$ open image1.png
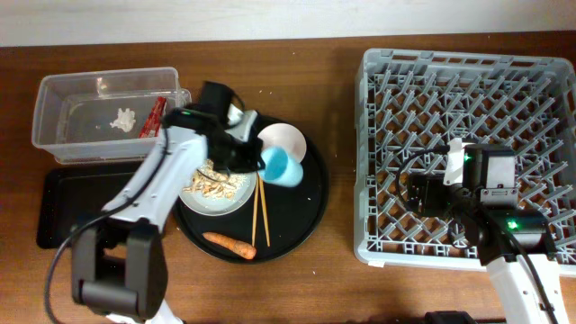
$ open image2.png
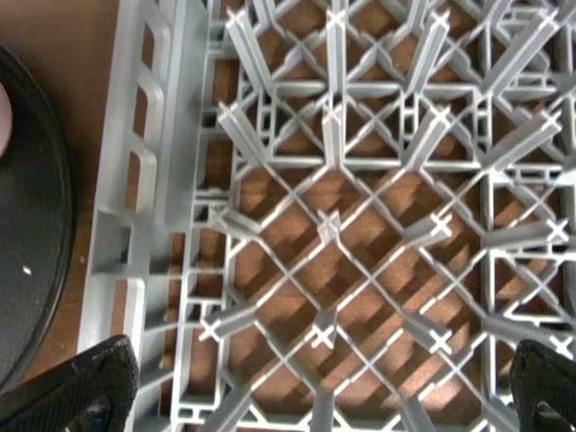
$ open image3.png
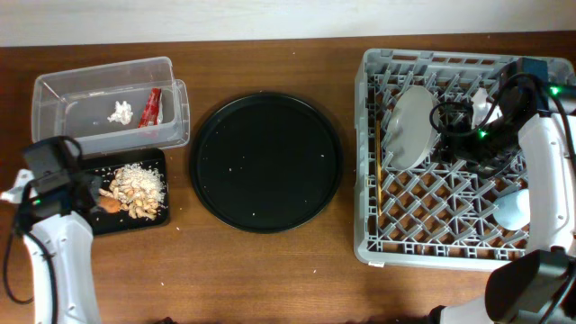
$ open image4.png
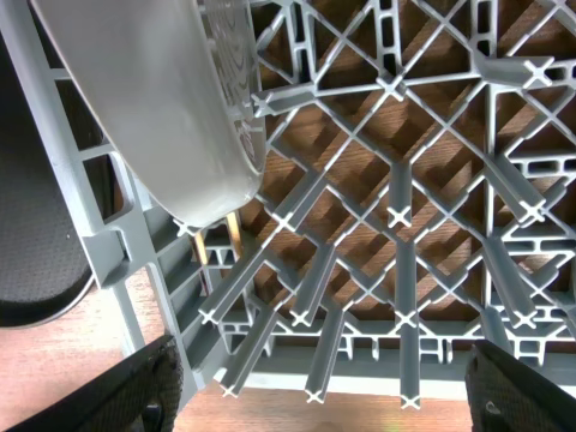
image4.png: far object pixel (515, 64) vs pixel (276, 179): Pixel (276, 179).
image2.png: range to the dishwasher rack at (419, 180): 272 millimetres.
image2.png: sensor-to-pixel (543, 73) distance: 255 millimetres.
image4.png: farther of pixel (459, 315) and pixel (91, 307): Pixel (91, 307).
